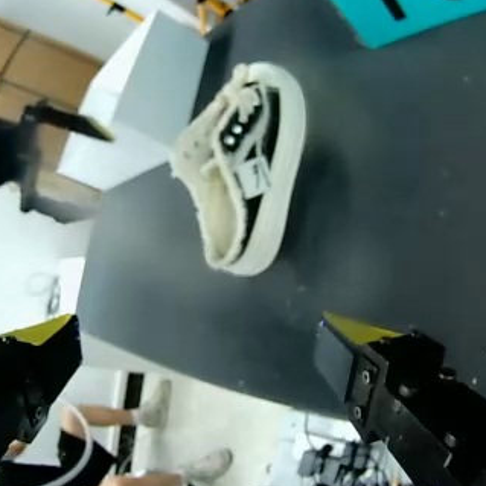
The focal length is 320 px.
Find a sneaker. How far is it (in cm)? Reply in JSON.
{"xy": [238, 166], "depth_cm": 30.6}
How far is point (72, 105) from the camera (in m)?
1.563
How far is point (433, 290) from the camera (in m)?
0.186
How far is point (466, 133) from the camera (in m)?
0.192
